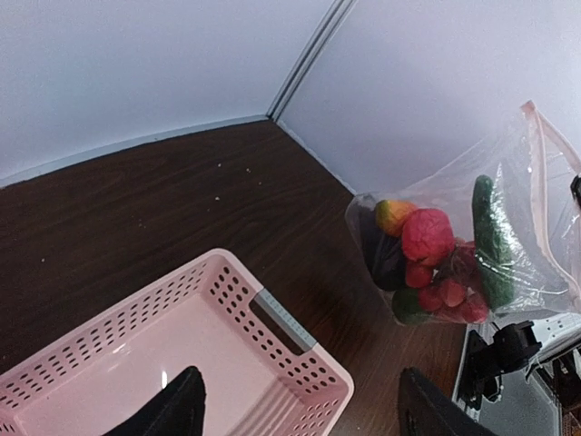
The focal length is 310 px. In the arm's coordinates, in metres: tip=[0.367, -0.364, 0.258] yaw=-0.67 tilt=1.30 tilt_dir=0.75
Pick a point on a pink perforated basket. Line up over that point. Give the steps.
Pink perforated basket: pixel (93, 377)
Going straight down, the gripper lands: below the picture
Error right in the picture ≈ -0.103 m
Error up in the picture ≈ 0.037 m
Picture right, in the arm's axes = (cos(yaw), sin(yaw)) = (cos(-0.67), sin(-0.67)) = (0.784, -0.621)
Picture up, in the arm's axes = (-sin(yaw), cos(yaw)) = (0.621, 0.784)
Move = error right * picture right + error up * picture up = -0.103 * (0.784, -0.621) + 0.037 * (0.621, 0.784) = (-0.058, 0.093) m
New position = tip + move = (0.367, -0.364) + (-0.058, 0.093) = (0.309, -0.271) m
Length of the move = sqrt((-0.058)^2 + 0.093^2) = 0.110 m
Lined up before moving (within 0.02 m)? 0.110 >= 0.02, so no
